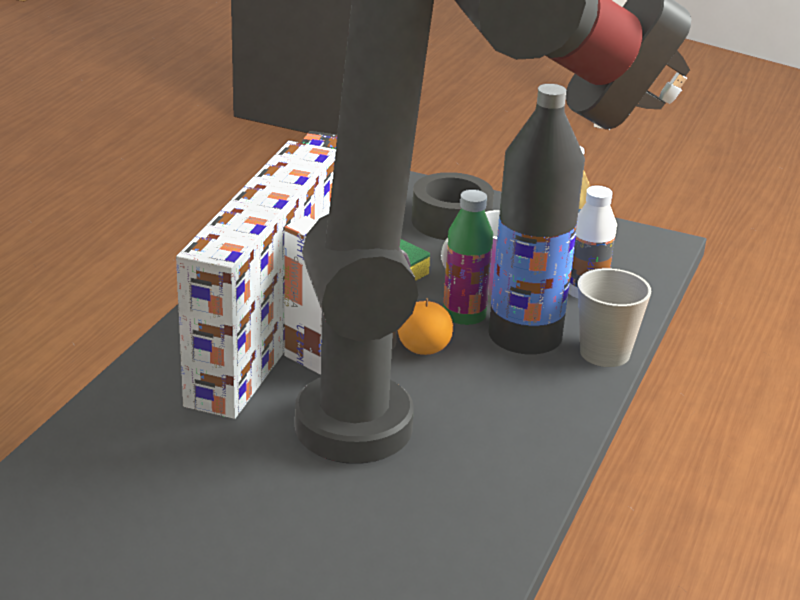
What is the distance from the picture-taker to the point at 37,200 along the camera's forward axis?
3.16 metres

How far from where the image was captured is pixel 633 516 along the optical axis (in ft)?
7.51

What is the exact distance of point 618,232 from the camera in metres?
1.84

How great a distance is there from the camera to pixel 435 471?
1384 mm

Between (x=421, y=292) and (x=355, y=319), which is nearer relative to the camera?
(x=355, y=319)

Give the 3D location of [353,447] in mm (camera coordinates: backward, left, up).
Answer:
(-1374, 47, -149)

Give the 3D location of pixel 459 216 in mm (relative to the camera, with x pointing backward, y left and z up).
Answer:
(-1574, -69, 97)

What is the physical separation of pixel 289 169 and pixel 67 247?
156.2cm

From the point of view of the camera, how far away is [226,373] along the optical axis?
1.42m

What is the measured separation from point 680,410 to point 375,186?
1.45 m

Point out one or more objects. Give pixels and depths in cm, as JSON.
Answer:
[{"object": "bottle", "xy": [593, 236], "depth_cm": 164.1}, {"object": "plug", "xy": [672, 88], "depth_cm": 131.2}]

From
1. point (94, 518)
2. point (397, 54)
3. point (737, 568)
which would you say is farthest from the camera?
point (737, 568)

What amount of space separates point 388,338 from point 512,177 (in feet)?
0.81

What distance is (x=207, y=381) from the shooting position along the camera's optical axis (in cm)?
143.1

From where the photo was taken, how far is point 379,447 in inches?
54.39

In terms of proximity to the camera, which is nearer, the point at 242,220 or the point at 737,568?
the point at 242,220

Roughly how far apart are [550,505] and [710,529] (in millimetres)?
1009

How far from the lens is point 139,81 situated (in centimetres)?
379.6
